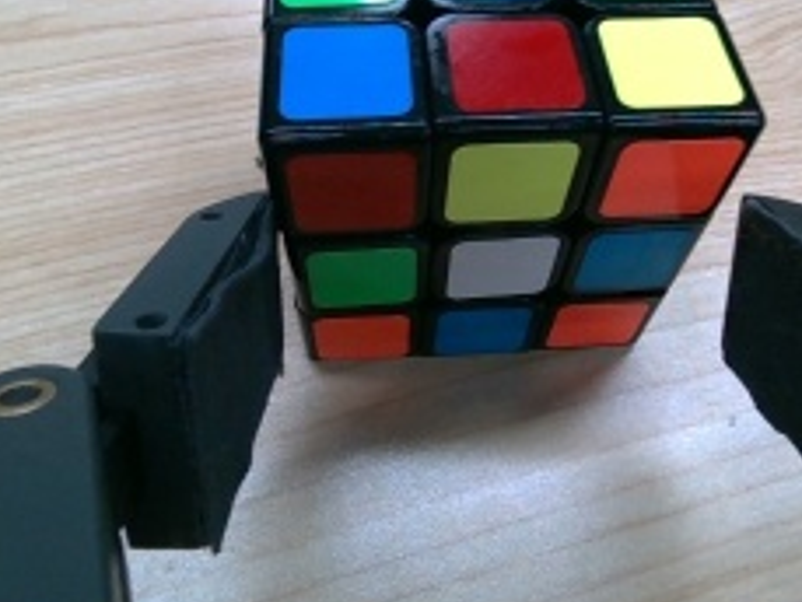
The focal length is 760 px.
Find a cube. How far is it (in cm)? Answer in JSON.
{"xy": [509, 110], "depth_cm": 7.1}
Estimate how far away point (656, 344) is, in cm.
13.0
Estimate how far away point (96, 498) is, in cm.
5.4
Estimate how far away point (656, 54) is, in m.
0.075
